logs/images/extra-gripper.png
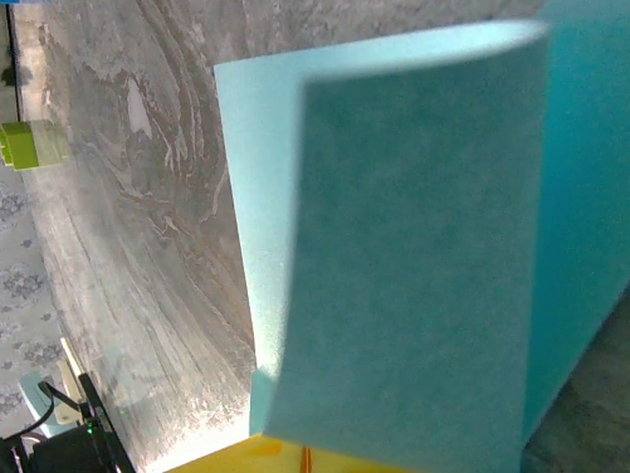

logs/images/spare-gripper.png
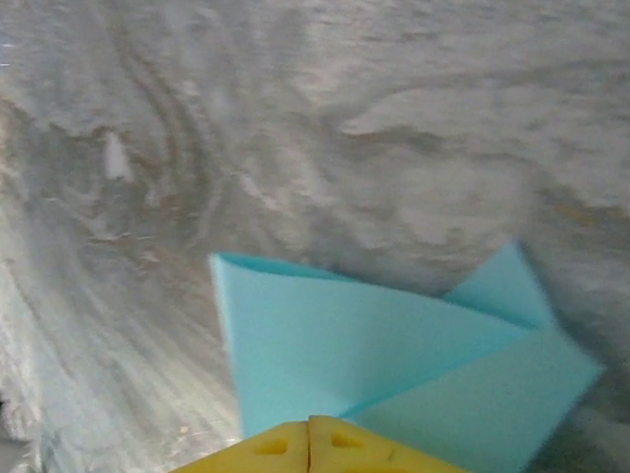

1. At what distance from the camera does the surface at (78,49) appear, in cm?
18 cm
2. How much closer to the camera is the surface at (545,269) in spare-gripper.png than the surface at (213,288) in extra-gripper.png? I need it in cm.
6 cm
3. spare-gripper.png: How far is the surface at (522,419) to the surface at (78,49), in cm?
19 cm
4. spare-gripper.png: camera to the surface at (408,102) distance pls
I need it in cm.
9 cm
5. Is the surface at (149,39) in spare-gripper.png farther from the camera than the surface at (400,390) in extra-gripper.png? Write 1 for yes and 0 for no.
1
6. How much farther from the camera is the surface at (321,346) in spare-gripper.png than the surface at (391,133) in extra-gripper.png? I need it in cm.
4 cm
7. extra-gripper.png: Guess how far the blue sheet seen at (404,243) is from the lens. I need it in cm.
6 cm
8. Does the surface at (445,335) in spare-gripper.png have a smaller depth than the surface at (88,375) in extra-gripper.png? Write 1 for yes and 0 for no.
1
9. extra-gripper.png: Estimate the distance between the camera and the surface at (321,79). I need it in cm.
7 cm
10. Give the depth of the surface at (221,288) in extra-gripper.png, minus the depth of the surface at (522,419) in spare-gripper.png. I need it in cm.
5 cm
